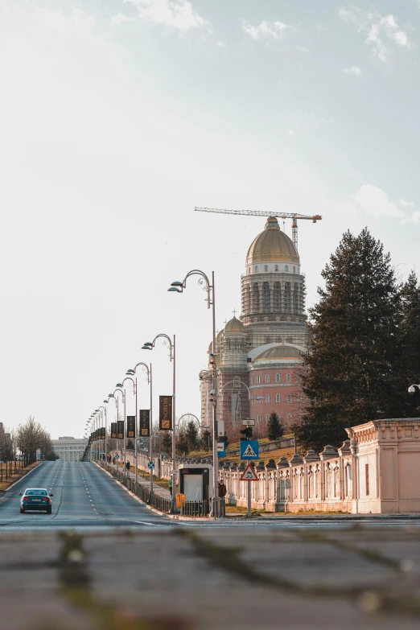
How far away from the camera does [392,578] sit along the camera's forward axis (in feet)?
16.1

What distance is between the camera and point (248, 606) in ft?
13.4

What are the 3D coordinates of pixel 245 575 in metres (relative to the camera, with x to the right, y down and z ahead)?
(0.17, 1.27, 4.96)

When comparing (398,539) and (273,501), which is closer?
(398,539)

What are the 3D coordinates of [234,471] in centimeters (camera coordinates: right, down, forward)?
(166, 1055, 6862)

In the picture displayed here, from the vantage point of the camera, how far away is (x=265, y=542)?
6.29 metres

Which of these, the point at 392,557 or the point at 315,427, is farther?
the point at 315,427

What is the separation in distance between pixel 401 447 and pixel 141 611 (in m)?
33.7

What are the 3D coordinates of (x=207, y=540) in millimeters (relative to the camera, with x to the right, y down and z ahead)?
(-13, 1471, 6629)

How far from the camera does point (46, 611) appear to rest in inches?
155

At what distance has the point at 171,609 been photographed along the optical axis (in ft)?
13.0

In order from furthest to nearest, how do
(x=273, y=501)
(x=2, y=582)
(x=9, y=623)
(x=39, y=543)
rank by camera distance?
(x=273, y=501) → (x=39, y=543) → (x=2, y=582) → (x=9, y=623)

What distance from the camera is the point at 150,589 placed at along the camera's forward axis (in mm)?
4539

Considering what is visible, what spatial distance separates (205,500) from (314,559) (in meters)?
44.1

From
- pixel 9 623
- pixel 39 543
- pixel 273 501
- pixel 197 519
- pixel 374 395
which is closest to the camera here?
pixel 9 623

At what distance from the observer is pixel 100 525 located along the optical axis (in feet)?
79.0

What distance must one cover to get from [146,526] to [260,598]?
19334mm

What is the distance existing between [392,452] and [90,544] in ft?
102

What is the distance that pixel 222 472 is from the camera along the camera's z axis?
247 ft

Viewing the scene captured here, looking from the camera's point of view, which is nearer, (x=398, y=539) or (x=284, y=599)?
(x=284, y=599)

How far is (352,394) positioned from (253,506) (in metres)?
13.7

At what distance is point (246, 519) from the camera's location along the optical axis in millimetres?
38344

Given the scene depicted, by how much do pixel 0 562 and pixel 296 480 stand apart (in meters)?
45.8
